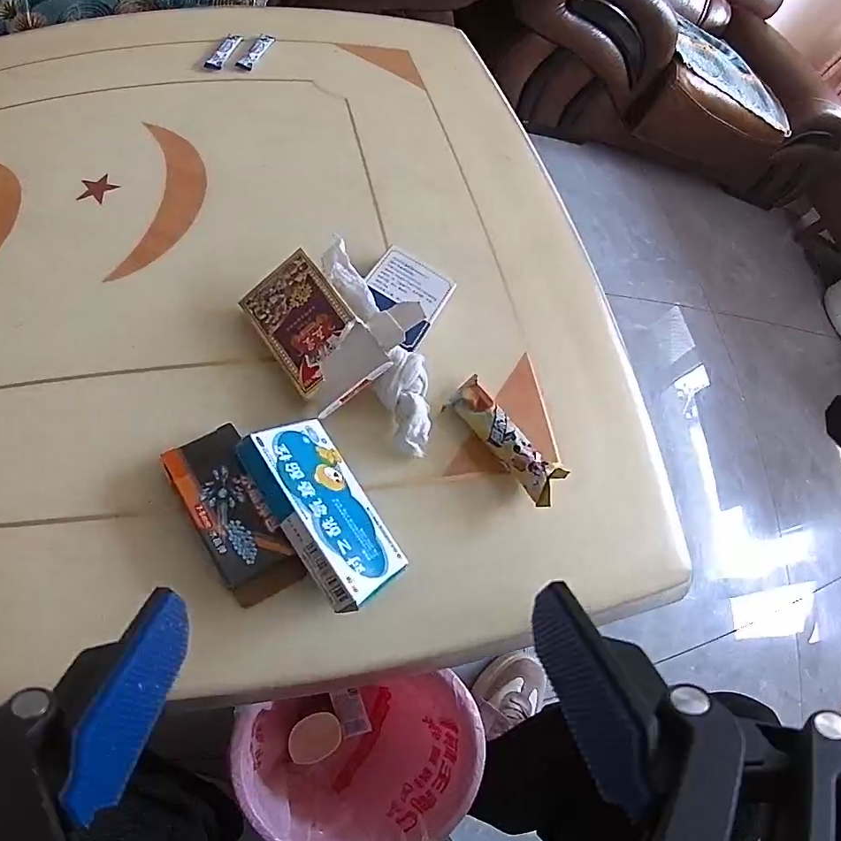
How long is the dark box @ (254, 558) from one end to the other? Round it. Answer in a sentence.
The true length of the dark box @ (254, 558), not its pixel size, is 0.11 m.
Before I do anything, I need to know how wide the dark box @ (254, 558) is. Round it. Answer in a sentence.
Measured across, the dark box @ (254, 558) comes to 0.04 m.
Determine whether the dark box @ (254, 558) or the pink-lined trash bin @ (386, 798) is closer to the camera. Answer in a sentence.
When the dark box @ (254, 558) and the pink-lined trash bin @ (386, 798) are compared by distance to the camera, the closer is the dark box.
